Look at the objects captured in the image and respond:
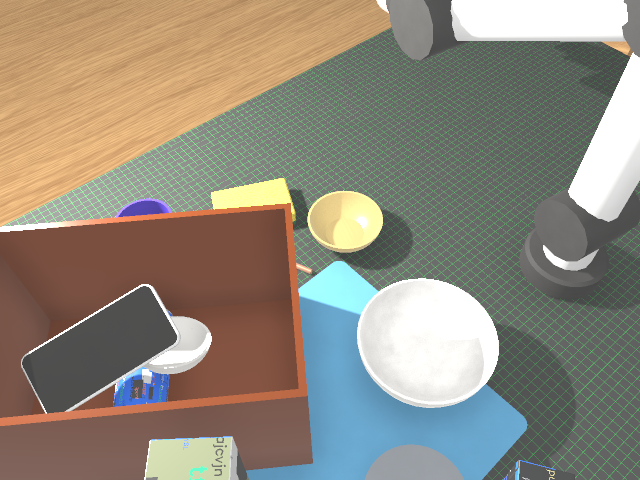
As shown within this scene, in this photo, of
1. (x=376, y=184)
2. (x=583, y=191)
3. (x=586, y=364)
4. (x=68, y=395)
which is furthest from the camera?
(x=376, y=184)

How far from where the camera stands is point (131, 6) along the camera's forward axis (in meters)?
2.259

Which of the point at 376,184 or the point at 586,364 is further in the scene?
the point at 376,184

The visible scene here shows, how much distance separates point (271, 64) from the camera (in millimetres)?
2020

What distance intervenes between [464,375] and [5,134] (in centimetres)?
171.3

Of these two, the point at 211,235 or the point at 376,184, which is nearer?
the point at 211,235

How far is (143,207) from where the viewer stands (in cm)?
70.4

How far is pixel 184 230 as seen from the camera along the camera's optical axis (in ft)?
1.911

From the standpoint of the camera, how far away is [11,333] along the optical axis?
23.36 inches

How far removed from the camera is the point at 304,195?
810mm

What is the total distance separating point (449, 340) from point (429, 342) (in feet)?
0.074

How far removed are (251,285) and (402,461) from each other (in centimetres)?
24.9

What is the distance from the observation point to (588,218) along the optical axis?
1.993 ft

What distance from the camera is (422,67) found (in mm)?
983

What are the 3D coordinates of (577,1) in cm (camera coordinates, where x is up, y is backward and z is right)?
(19.8, -48.5, 21.3)

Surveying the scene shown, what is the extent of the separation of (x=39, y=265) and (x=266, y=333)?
0.252 meters

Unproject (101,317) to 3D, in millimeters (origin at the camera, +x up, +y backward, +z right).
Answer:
(-74, -562, -210)
